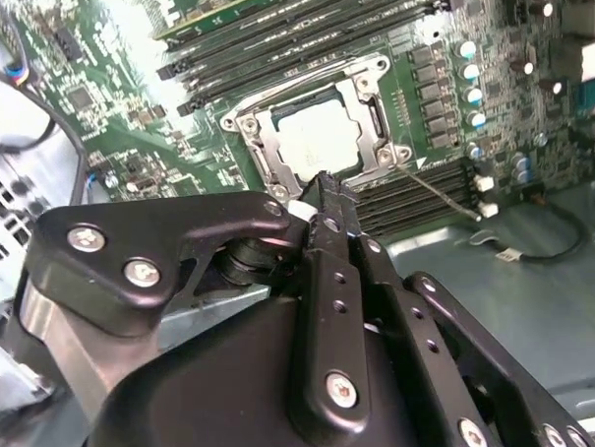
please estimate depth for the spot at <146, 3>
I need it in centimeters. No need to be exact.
20 centimeters or so.

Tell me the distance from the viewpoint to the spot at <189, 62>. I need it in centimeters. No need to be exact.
21 centimeters from the camera.

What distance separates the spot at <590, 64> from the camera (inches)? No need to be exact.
Roughly 7 inches.

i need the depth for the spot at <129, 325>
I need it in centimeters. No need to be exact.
Roughly 7 centimeters from the viewpoint.

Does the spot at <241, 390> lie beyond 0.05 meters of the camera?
Yes.

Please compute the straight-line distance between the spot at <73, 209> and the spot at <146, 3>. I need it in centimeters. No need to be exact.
Looks like 17 centimeters.

